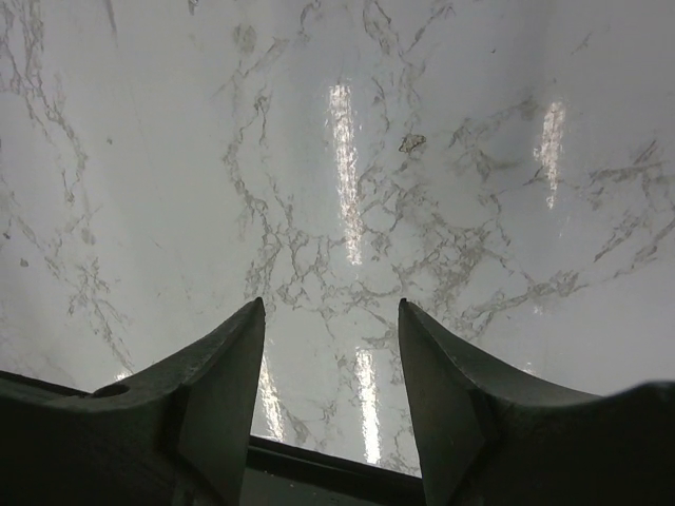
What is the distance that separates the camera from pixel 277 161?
0.724 feet

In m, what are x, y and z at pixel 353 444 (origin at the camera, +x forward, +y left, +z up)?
(0.294, -0.013, -0.136)

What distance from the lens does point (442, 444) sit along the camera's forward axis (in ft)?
0.287

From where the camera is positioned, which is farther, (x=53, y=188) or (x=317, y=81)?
(x=53, y=188)

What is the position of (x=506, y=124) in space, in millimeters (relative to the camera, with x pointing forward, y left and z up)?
(175, -73, 55)

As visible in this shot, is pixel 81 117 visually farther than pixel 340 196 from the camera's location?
Yes

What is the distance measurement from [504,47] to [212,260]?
7.86 inches

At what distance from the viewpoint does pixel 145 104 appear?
0.235 m

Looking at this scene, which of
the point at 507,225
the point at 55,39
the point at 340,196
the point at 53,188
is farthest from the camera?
the point at 53,188

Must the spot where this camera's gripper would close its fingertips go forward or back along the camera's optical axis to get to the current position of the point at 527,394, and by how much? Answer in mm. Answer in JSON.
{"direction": "back", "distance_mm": 81}

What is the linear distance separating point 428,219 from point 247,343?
121 mm

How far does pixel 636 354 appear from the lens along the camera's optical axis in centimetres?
19.6

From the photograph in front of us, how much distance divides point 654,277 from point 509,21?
126 mm

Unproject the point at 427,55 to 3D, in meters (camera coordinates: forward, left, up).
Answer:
(0.174, -0.039, 0.085)

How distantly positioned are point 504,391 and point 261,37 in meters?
0.190

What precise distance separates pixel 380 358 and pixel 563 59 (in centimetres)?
17.9

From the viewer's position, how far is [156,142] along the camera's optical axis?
0.798 ft

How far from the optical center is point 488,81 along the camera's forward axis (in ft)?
0.560

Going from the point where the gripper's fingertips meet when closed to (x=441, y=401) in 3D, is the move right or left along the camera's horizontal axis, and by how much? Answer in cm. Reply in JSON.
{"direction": "right", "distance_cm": 2.4}

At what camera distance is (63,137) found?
0.268 metres

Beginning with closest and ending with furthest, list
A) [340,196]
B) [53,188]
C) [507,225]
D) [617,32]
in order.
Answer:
[617,32] < [507,225] < [340,196] < [53,188]

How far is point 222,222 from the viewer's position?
0.251 metres

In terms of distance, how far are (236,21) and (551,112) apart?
149 millimetres

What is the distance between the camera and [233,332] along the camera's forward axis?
11.1 cm

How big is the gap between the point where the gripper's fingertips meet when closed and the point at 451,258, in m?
0.087

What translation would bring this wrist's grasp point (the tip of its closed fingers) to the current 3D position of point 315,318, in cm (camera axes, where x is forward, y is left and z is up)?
(10.8, 1.0, -2.0)
